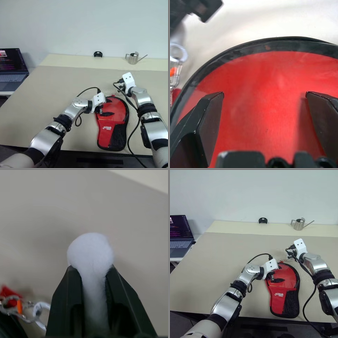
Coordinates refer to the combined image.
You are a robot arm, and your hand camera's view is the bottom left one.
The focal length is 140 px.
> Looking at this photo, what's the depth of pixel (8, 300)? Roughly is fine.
0.12m.
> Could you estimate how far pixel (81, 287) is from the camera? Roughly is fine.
0.07m.
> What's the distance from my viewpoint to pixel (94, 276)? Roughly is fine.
0.07m.
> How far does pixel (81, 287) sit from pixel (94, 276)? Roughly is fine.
0.01m.
